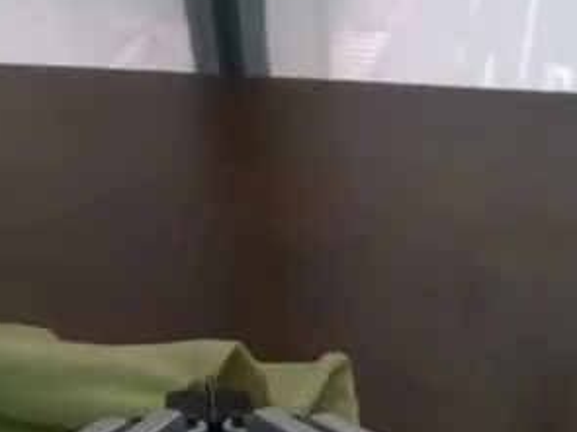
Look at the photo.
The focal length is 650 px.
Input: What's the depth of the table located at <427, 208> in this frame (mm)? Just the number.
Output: 426
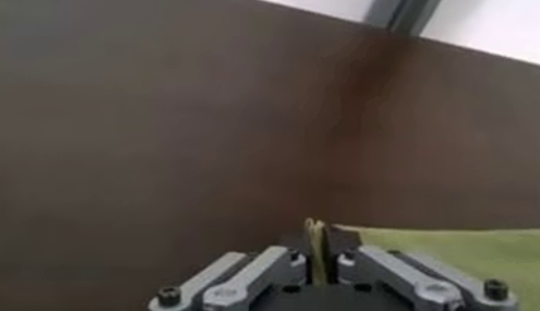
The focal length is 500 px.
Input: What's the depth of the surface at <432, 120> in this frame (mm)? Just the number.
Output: 356
